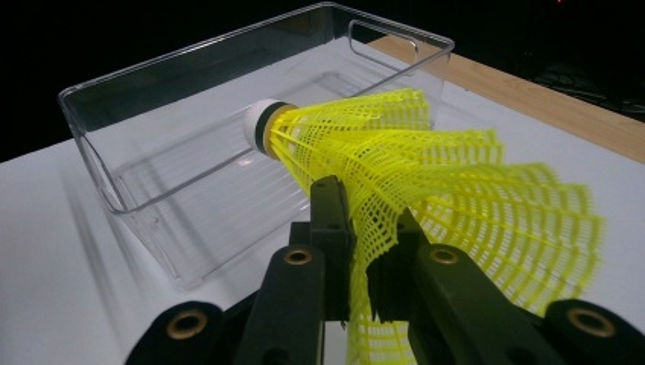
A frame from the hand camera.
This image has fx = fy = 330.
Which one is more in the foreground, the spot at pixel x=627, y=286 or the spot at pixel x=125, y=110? The spot at pixel x=627, y=286.
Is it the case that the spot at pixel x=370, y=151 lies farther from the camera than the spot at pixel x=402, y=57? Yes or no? No.
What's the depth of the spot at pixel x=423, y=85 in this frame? 25.2 cm.
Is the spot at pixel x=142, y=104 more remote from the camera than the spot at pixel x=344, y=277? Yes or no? Yes.
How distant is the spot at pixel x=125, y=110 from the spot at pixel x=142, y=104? 1.4 cm.
